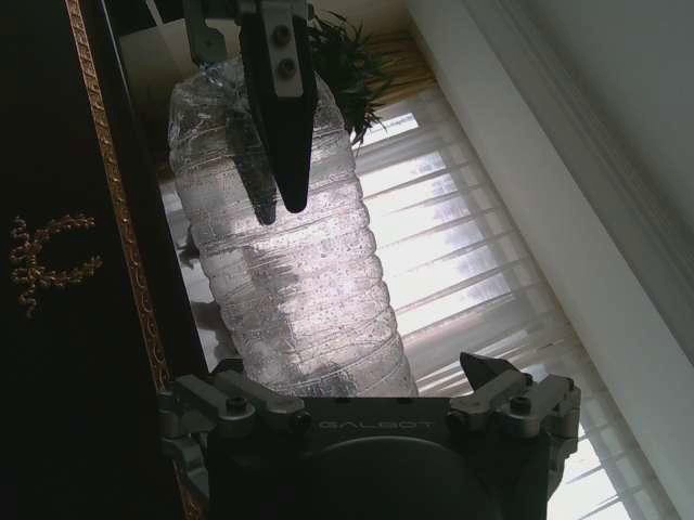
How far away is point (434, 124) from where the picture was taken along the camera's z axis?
236.6 centimetres

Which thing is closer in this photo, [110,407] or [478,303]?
[110,407]

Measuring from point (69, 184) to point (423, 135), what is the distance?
2218 millimetres

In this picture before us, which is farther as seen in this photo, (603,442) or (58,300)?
(603,442)

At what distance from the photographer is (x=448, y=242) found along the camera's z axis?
2.17 m

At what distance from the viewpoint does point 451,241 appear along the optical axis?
2.17 m

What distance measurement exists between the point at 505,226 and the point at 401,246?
541 mm

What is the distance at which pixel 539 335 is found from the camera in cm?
201.0

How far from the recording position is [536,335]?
6.606ft

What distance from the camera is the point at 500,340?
2014 millimetres

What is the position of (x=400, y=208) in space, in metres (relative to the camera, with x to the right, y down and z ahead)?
(0.313, -0.289, 2.222)

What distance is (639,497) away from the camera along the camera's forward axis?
1850mm

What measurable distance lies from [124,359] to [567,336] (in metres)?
2.11

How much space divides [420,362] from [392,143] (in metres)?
1.19

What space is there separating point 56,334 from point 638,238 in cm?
161.2

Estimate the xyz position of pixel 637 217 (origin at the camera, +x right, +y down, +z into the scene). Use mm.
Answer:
(988, -156, 1397)

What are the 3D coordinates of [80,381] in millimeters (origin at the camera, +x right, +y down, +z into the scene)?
(-186, 85, 301)

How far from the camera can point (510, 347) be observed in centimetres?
201.9

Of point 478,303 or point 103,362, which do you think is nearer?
point 103,362

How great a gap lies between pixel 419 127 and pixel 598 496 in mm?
2001

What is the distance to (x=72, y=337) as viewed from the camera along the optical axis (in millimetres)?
312
